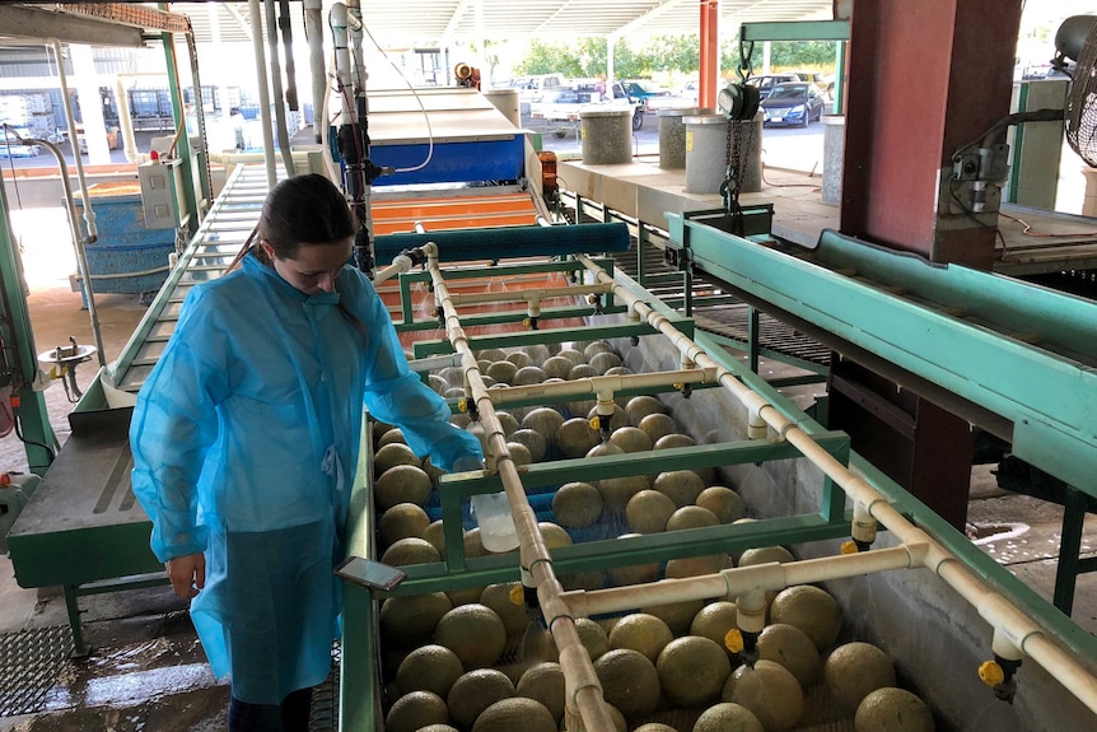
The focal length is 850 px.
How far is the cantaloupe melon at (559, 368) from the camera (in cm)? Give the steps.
Edge pixels: (540, 367), (573, 367)
Physical span ≈ 18.7 cm
Span in the image = 573 − 540 = 33 px
Depth = focal length × physical span / span in the image = 850 × 18.7 / 33 = 481.7 cm
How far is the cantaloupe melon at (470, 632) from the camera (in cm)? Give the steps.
Edge pixels: (433, 636), (506, 636)
Physical span ≈ 23.0 cm
Span in the image = 506 − 433 = 73 px
Depth = focal length × physical span / span in the image = 850 × 23.0 / 73 = 267.8 cm
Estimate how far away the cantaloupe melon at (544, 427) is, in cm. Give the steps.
Edge pixels: (524, 417), (555, 439)
Physical span ≈ 19.2 cm
Span in the image = √((555 − 524)² + (439 − 417)²) = 38 px
Depth = focal length × physical span / span in the image = 850 × 19.2 / 38 = 429.5 cm
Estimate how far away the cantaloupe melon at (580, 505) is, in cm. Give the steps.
Edge pixels: (551, 505), (603, 505)
Physical span ≈ 21.2 cm
Span in the image = 603 − 551 = 52 px
Depth = focal length × physical span / span in the image = 850 × 21.2 / 52 = 346.5 cm
